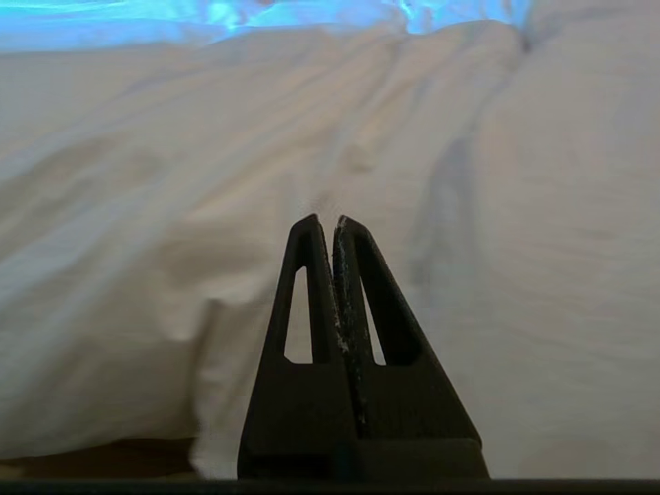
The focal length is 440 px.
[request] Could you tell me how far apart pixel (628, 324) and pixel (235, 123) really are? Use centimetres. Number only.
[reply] 32.8
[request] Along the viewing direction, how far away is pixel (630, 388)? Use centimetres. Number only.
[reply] 26.0
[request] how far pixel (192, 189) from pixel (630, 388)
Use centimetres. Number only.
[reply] 31.0
